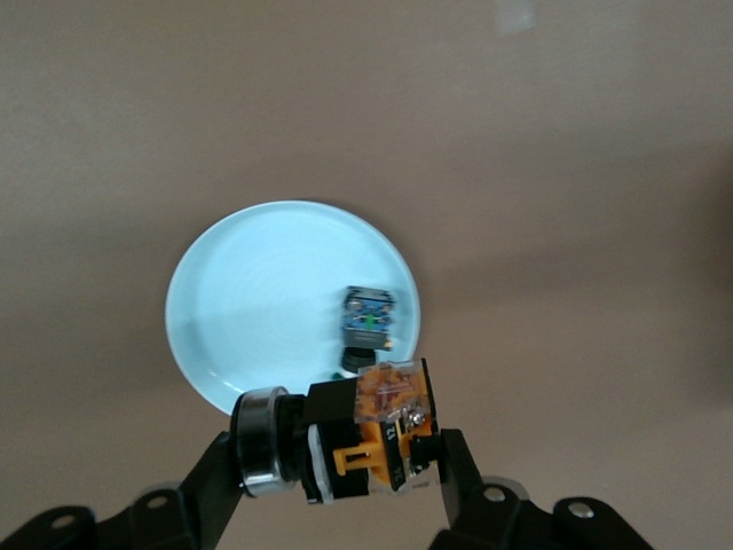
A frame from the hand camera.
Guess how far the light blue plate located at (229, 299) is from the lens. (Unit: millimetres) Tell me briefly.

The camera sees the light blue plate located at (229, 299) at a depth of 338 mm.

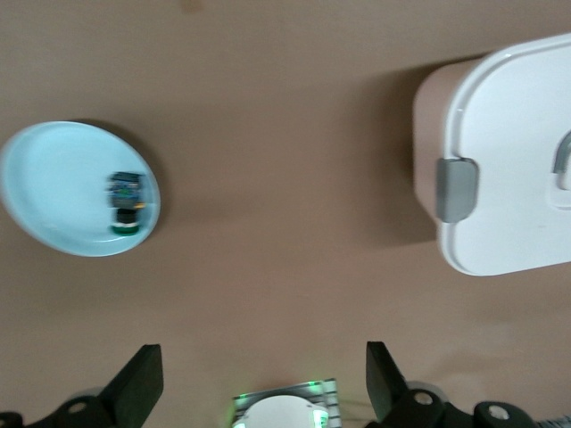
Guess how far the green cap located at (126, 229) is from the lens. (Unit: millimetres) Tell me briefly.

The camera sees the green cap located at (126, 229) at a depth of 452 mm.

